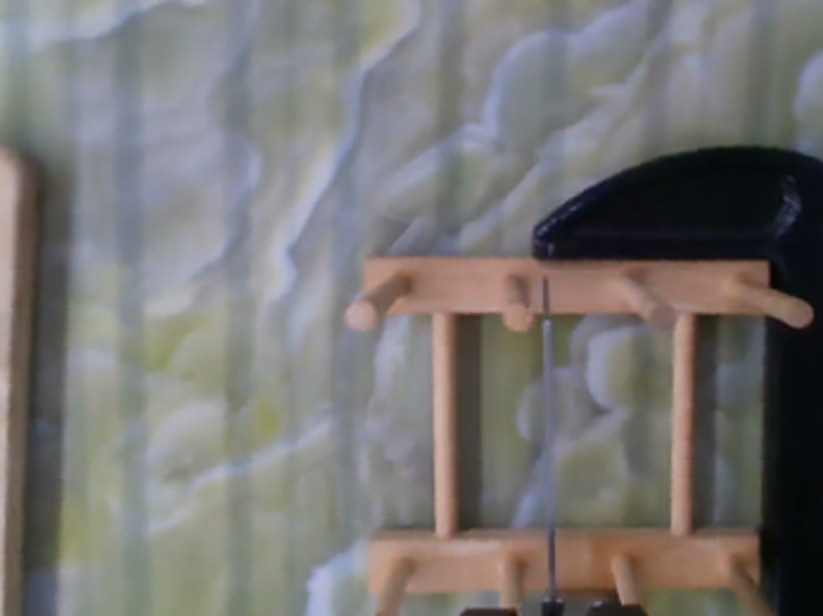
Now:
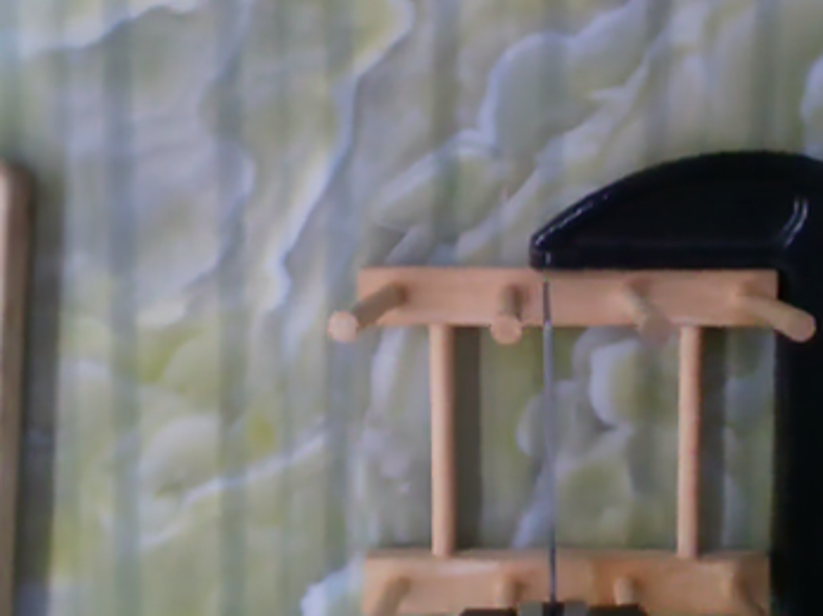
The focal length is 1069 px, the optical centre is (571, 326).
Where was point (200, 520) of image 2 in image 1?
[207, 506]
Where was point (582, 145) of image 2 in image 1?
[582, 140]
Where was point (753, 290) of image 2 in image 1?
[747, 279]
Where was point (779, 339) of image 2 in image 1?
[771, 327]
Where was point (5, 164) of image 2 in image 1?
[16, 155]
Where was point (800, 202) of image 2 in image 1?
[790, 196]
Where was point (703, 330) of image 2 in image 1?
[697, 318]
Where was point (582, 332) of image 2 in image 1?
[579, 320]
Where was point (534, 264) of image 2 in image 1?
[536, 254]
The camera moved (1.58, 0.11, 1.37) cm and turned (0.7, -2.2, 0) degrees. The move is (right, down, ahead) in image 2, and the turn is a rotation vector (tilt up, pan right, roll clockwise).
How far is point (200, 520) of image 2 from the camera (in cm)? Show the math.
In image 1: (207, 506)
Lens distortion: small
Without the rotation = (207, 506) rotated by (-0.7, 2.2, 0) degrees = (252, 517)
Parallax in x = 252 - 200 = 52 px
Pixels from centre = 252 - 571 = -319 px
Depth = (focal length * move right - pixels from centre * move ahead) / parallax = (1069 * 1.58 - (-319) * 1.37) / 52 = (1689.02 - (-437.03)) / 52 = 2126.05 / 52 = 40.9 cm
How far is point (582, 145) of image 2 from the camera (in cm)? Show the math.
In image 1: (582, 140)
Lens distortion: small
Without the rotation = (582, 140) rotated by (-0.7, 2.2, 0) degrees = (623, 153)
Parallax in x = 623 - 582 = 41 px
Pixels from centre = 623 - 571 = 52 px
Depth = (focal length * move right - pixels from centre * move ahead) / parallax = (1069 * 1.58 - 52 * 1.37) / 41 = (1689.02 - 71.24) / 41 = 1617.78 / 41 = 39.5 cm
